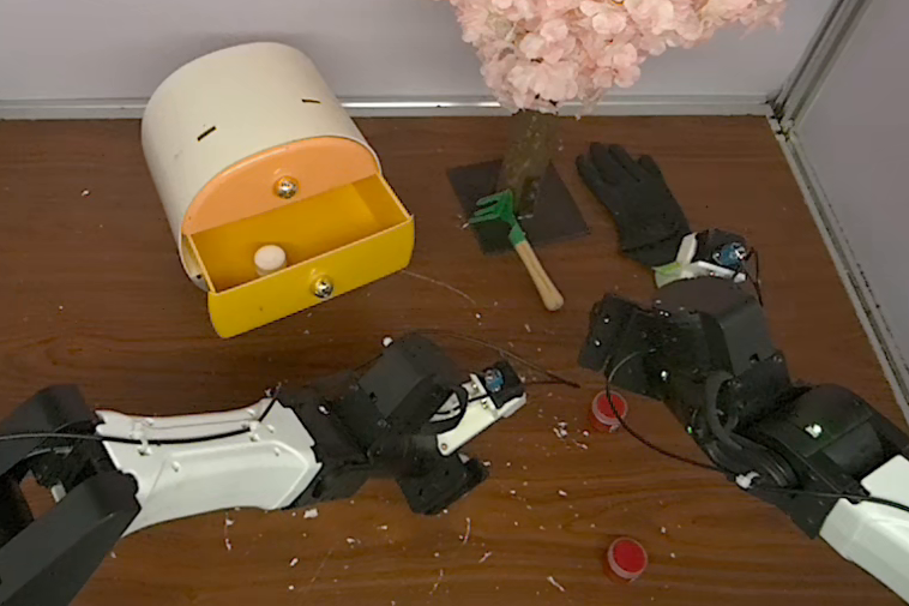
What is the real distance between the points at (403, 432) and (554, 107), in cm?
38.7
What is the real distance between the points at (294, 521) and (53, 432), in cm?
45.0
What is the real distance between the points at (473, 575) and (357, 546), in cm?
11.3
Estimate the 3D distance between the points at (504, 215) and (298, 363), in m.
0.320
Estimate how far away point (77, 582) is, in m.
0.472
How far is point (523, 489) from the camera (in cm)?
88.7
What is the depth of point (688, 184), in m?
1.138
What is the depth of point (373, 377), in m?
0.686
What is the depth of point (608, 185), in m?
1.127
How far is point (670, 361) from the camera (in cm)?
60.4
